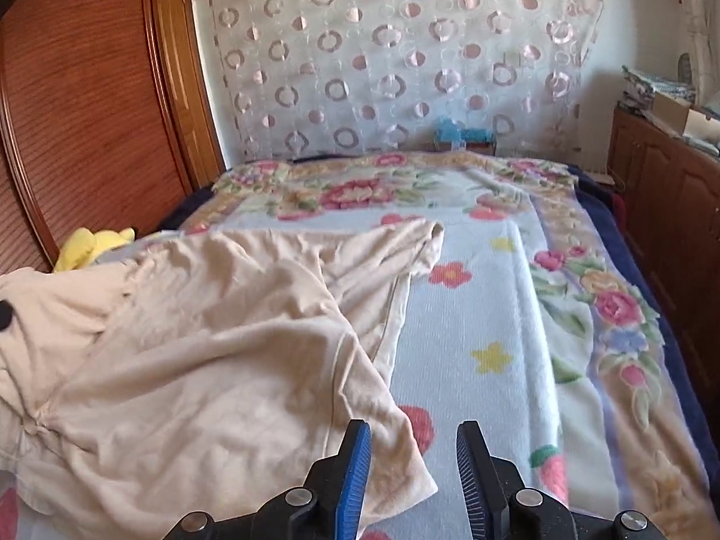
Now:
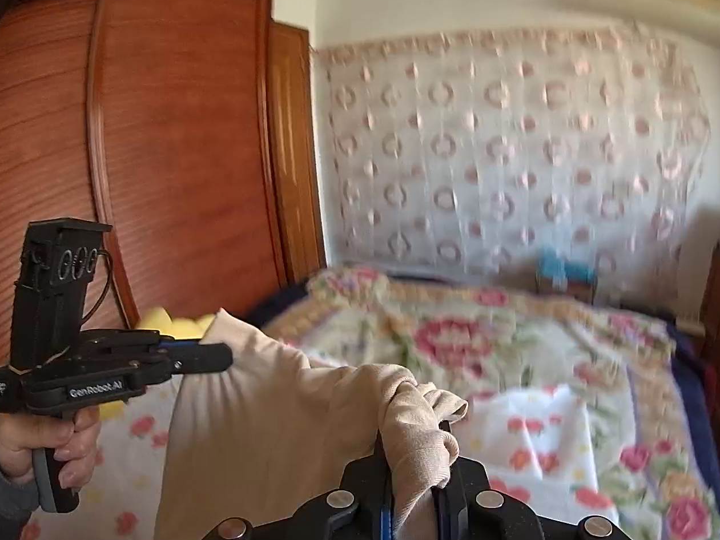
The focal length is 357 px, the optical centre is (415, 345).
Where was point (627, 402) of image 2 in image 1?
[534, 219]
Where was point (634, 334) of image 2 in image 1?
[535, 172]
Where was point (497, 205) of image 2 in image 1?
[388, 86]
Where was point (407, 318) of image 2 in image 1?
[311, 189]
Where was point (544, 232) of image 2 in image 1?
[438, 104]
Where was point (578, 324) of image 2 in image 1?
[477, 169]
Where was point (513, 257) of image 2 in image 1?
[409, 131]
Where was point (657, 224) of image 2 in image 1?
[552, 86]
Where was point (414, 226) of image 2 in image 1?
[309, 120]
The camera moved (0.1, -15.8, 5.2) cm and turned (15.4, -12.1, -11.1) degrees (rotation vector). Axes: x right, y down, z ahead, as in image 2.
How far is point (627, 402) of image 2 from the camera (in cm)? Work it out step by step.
Same point in image 1: (534, 219)
Lens distortion: too large to triangulate
Depth by eye ≈ 76.1 cm
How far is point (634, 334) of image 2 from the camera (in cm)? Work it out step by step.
Same point in image 1: (535, 172)
Lens distortion: too large to triangulate
Depth by eye ≈ 101.9 cm
